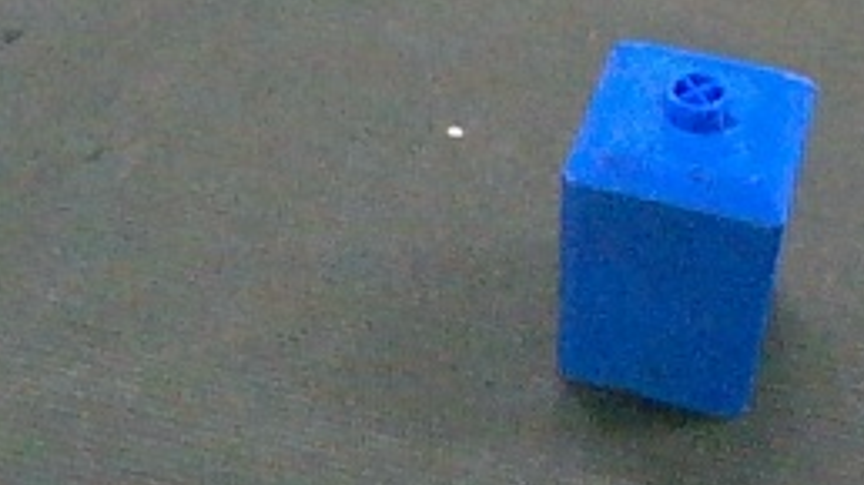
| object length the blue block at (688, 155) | 79 mm |
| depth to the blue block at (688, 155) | 277 mm |
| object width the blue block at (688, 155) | 45 mm |
